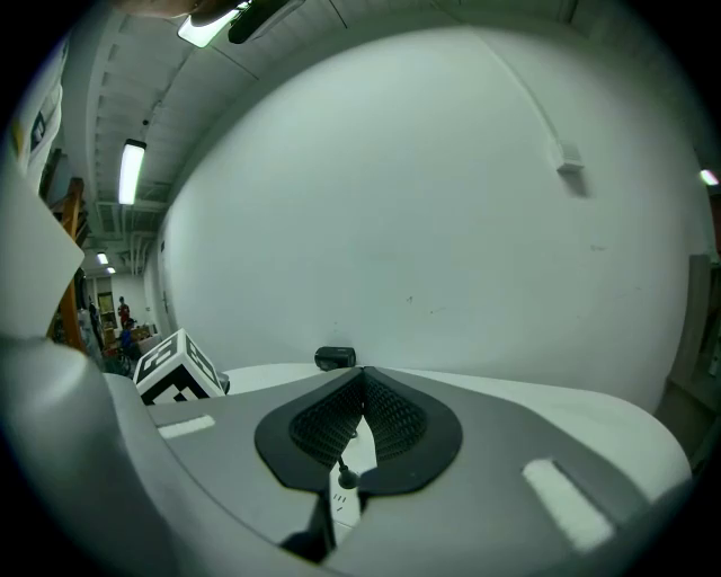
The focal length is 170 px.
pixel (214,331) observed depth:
922 mm
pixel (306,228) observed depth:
536 mm
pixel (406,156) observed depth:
393 mm
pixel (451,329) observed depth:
406 mm
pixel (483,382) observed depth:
333 mm
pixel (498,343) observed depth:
359 mm
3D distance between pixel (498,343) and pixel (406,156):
558 mm
